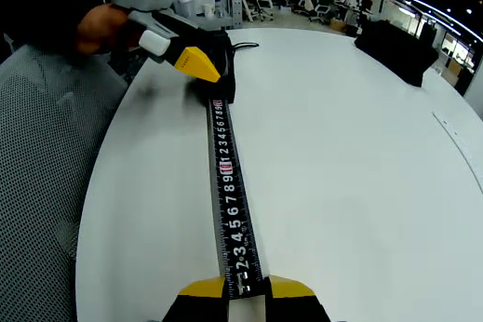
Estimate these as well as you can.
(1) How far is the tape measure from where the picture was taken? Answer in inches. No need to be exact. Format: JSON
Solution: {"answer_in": 5}
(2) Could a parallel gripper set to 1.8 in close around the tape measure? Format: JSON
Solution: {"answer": true}
